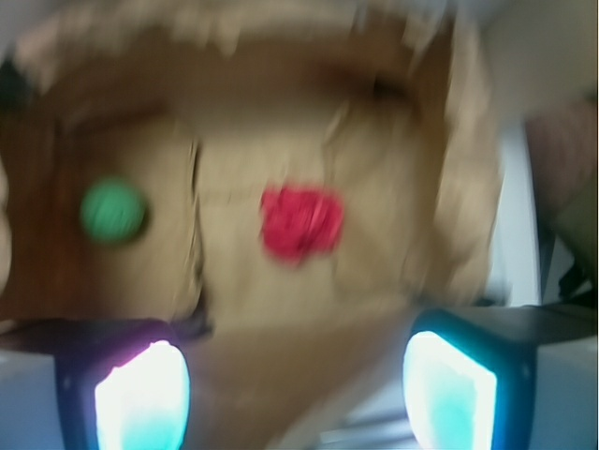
[request] Locate a green ball and estimate the distance from the camera (cm).
[reply] [112, 212], 20.5 centimetres
[request] Locate the red paper and estimate the distance from the camera (cm).
[reply] [301, 223], 20.6 centimetres
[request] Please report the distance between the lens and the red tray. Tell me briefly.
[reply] This photo doesn't show any red tray.
